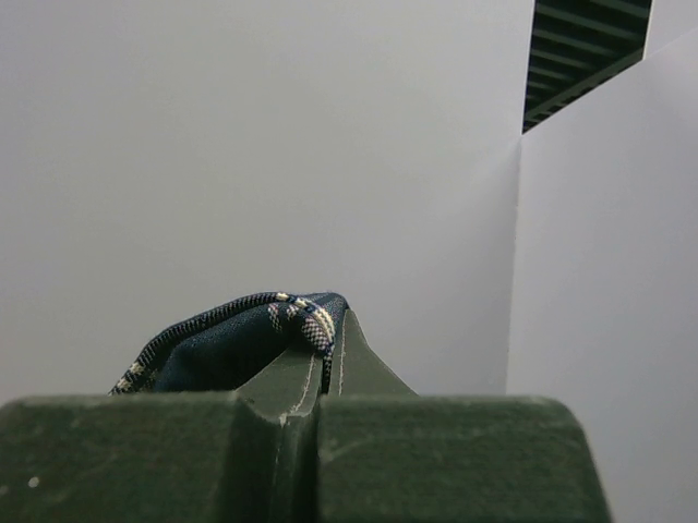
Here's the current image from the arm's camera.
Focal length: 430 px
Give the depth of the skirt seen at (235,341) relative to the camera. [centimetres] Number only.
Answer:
11.3
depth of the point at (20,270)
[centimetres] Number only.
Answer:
36.3
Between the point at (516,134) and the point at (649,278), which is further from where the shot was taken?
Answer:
point at (516,134)
